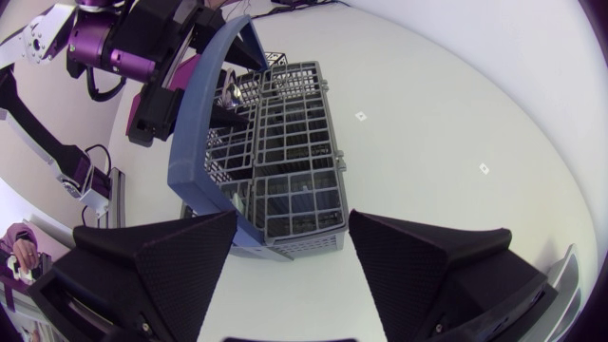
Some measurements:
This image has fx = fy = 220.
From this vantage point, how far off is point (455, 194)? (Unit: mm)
Point (455, 194) is at a depth of 242 millimeters.
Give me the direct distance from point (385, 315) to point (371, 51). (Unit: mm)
A straight line from point (385, 315) to point (371, 51) would be 524 millimeters long.
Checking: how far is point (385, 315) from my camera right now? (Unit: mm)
The distance between the camera and point (385, 315) comes out to 68 millimeters.
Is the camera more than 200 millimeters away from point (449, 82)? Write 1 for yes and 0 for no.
1
